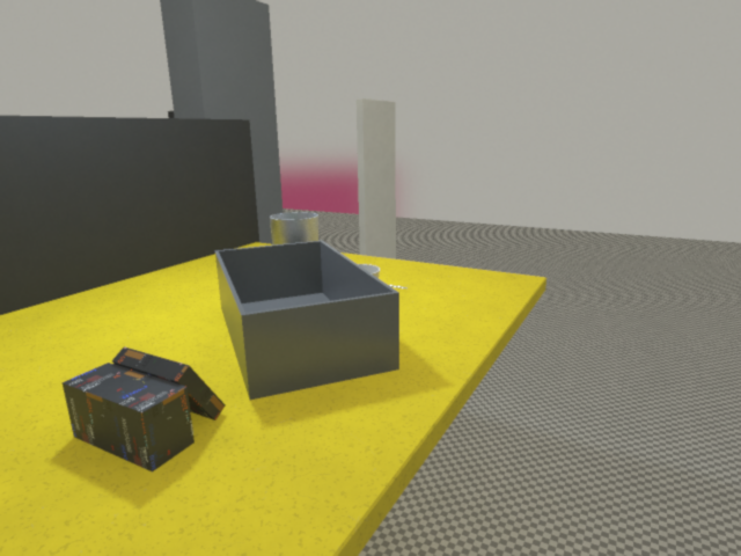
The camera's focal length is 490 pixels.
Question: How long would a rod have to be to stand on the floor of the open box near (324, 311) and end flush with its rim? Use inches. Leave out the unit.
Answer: 4

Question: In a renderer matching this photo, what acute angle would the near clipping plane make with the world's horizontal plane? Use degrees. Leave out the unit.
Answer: 73

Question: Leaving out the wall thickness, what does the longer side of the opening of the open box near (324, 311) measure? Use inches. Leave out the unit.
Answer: 13

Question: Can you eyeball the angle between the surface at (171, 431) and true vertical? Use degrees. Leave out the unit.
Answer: 0

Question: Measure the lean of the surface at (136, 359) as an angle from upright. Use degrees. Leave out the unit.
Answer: 59

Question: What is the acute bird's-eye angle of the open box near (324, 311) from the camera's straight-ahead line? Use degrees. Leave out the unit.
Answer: 21

